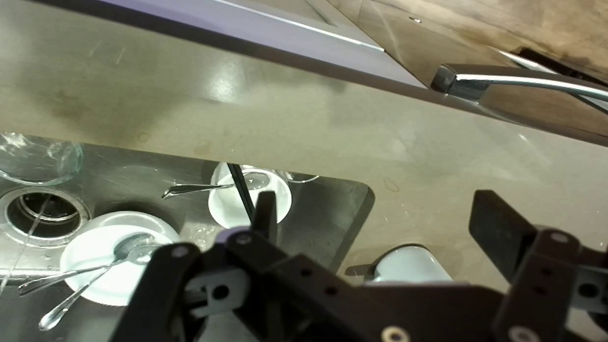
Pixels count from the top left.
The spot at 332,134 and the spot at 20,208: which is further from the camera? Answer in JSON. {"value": "spot at 20,208"}
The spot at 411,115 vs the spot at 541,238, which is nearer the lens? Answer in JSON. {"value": "spot at 541,238"}
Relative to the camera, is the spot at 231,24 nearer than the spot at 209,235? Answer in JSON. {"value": true}
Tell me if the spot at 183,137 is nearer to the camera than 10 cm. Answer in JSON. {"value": false}
